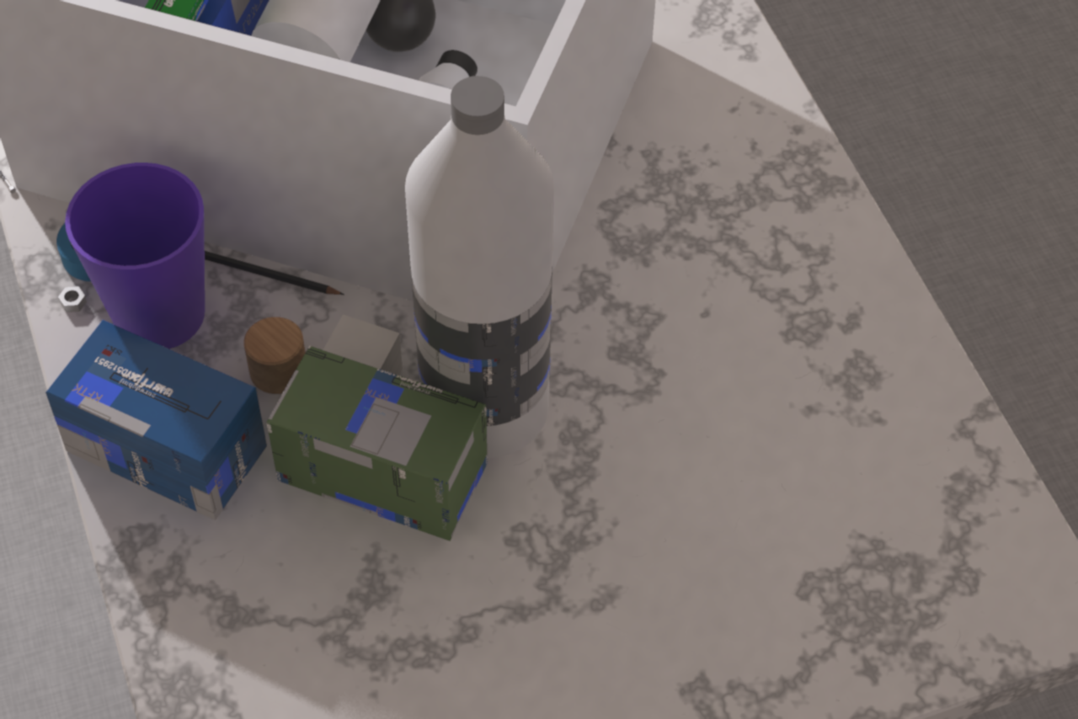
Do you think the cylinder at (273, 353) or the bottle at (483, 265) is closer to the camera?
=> The bottle.
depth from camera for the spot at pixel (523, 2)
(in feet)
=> 5.1 ft.
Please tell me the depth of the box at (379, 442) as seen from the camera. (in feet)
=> 4.1 ft.
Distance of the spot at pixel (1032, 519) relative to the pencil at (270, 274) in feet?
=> 1.8 ft.
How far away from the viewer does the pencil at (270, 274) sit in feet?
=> 4.6 ft.
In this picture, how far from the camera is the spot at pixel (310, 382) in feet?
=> 4.2 ft.
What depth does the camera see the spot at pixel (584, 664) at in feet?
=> 4.1 ft.
